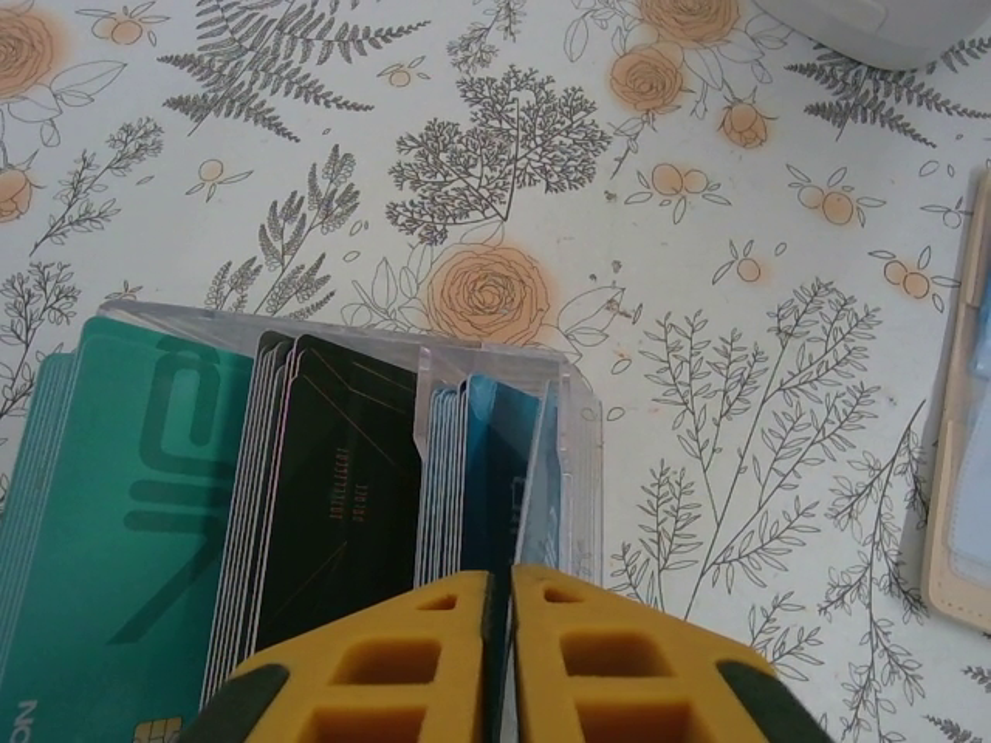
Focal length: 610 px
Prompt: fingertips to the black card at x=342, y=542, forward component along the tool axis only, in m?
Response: 0.028 m

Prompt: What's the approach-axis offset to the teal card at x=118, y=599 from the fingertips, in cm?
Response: 1.2 cm

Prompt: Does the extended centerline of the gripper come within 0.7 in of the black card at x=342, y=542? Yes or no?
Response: no

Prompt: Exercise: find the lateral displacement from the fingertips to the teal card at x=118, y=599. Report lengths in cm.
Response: left: 7.0 cm

